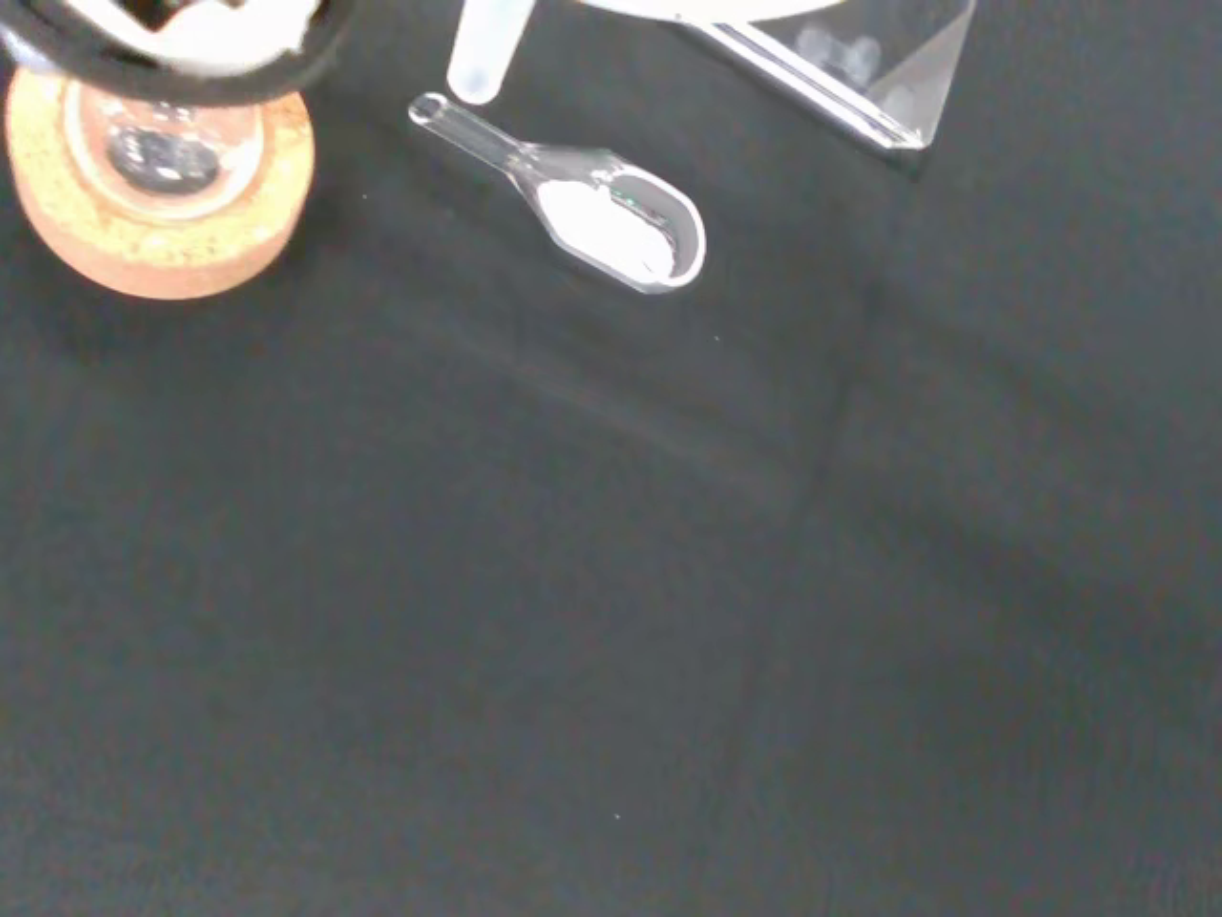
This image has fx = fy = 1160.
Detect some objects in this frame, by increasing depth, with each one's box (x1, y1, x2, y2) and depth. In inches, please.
1. round cork stand: [6, 69, 315, 300]; 12.3 in
2. clear plastic scoop: [409, 94, 706, 294]; 15.4 in

